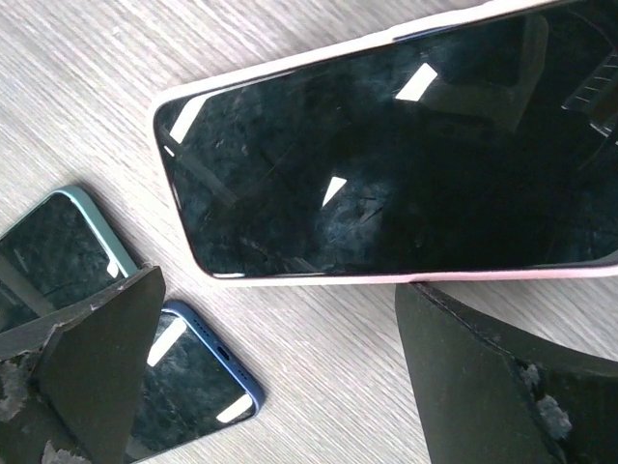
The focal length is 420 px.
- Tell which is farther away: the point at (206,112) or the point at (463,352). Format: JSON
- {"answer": "point at (206,112)"}
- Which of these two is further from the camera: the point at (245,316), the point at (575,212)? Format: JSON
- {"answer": "point at (245,316)"}
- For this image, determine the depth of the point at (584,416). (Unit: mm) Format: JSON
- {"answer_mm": 58}
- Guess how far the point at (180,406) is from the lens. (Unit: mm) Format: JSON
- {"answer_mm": 217}
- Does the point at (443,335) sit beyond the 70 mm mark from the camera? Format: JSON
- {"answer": true}
